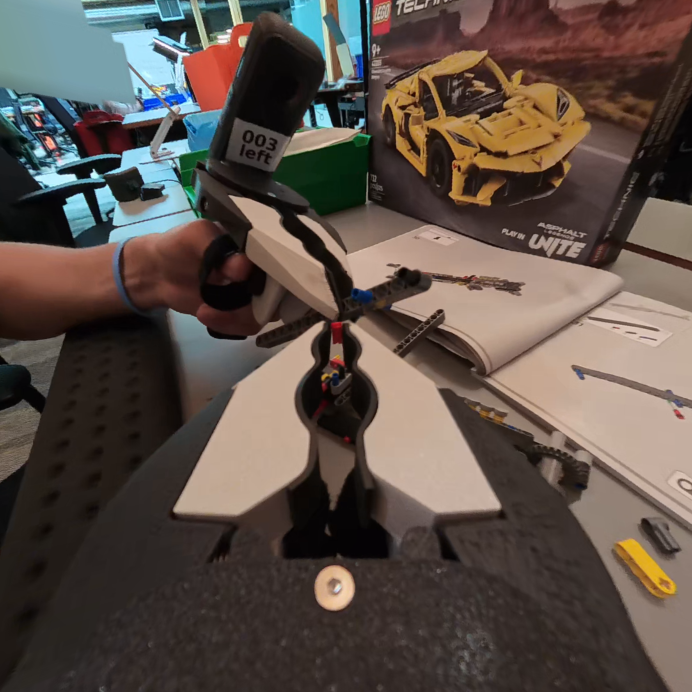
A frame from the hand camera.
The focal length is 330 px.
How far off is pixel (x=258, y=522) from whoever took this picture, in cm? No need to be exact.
It's 6 centimeters away.
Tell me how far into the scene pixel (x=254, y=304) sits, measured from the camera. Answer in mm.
Pixel (x=254, y=304) sits about 208 millimeters away.
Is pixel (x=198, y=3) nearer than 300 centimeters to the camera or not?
Nope.
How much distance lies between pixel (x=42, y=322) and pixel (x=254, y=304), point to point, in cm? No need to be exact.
Close to 28 centimeters.
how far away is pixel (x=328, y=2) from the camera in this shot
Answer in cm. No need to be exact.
It's about 418 centimeters away.
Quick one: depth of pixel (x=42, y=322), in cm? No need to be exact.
33 centimeters, roughly.
